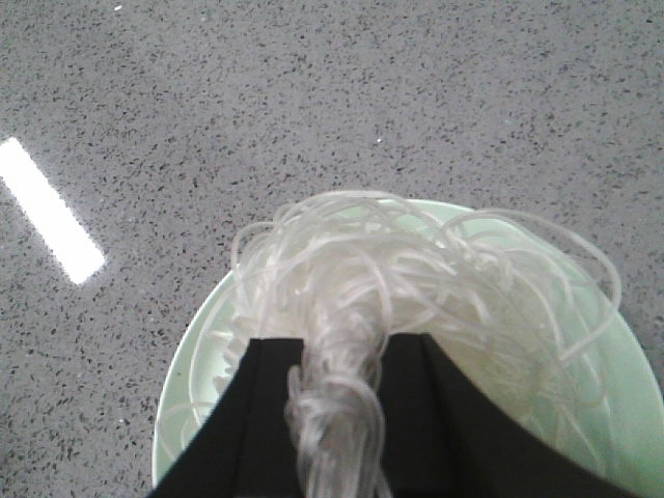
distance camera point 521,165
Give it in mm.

248 millimetres

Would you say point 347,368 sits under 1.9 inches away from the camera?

no

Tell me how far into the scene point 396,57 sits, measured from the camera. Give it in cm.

28.9 centimetres

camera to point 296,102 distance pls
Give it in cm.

28.7 centimetres

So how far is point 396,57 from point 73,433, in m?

0.248 metres

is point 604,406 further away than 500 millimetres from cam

no

